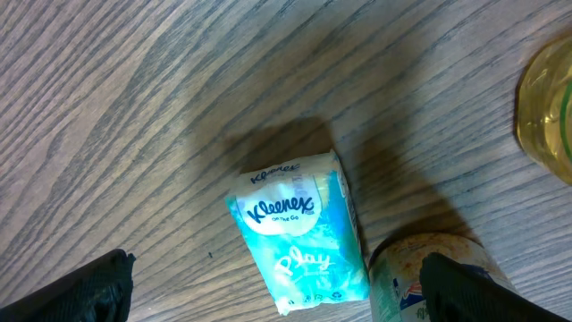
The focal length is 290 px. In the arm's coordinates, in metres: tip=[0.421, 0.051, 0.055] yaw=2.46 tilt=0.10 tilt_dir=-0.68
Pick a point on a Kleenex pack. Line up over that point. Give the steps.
Kleenex pack: at (289, 202)
Spot straight below the gripper: (291, 208)
Gap right in the image ~ -0.002 m
Gap up in the image ~ 0.002 m
Image right, in the arm's axes = (cos(yaw), sin(yaw)) = (cos(2.46), sin(2.46)) = (-0.777, 0.630)
Image up, in the arm's axes = (-sin(yaw), cos(yaw)) = (-0.630, -0.777)
Move = gap right * image right + gap up * image up = -0.002 * (-0.777, 0.630) + 0.002 * (-0.630, -0.777) = (0.000, -0.003) m
Target = tip + move = (0.421, 0.051) + (0.000, -0.003) = (0.421, 0.048) m
Distance to move = sqrt(0.000**2 + (-0.003)**2) = 0.003 m
Lined up before moving (within 0.02 m)? 0.003 < 0.02, so yes
